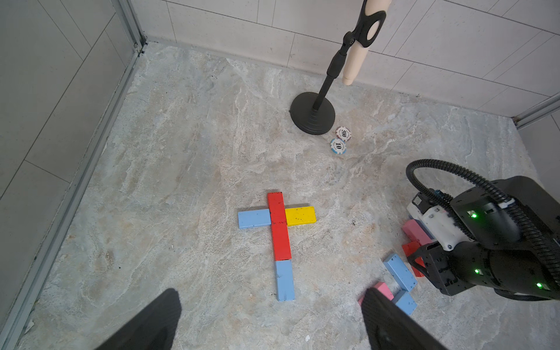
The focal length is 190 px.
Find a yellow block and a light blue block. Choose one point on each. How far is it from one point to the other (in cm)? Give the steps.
Yellow block: at (298, 215), depth: about 37.2 cm
Light blue block: at (253, 218), depth: about 35.6 cm
Offset across the image: about 8.4 cm
Depth offset = 37.2 - 35.6 = 1.6 cm
Straight-line distance = sqrt(offset across the image^2 + depth offset^2) = sqrt(8.4^2 + 1.6^2) = 8.6 cm
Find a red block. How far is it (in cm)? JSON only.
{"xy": [281, 239], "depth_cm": 35.2}
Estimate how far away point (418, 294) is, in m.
0.37
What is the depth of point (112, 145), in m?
0.38
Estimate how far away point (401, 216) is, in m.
0.42
